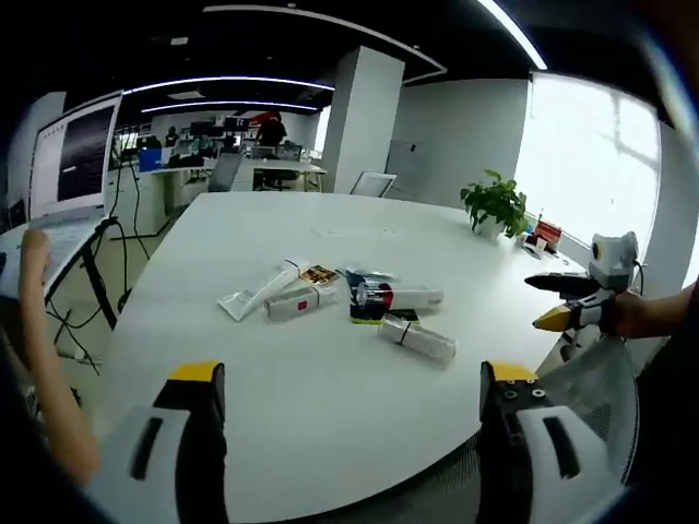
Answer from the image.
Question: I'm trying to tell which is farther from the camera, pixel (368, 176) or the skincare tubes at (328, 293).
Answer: pixel (368, 176)

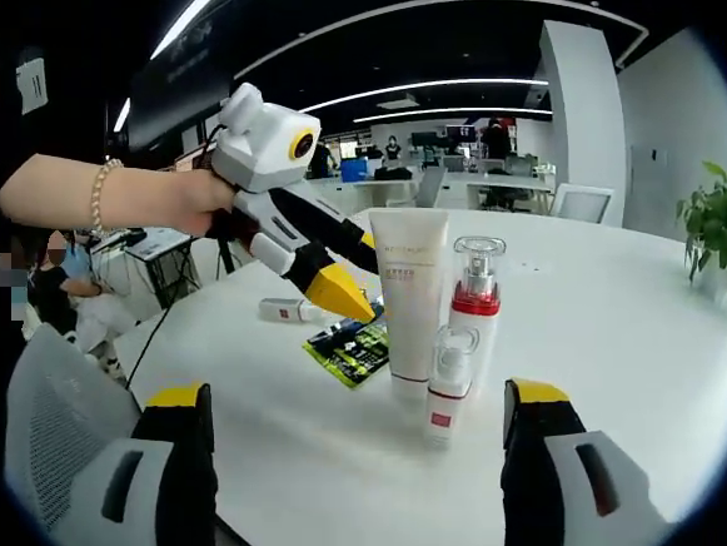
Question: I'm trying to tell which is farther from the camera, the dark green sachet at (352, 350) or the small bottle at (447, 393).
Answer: the dark green sachet

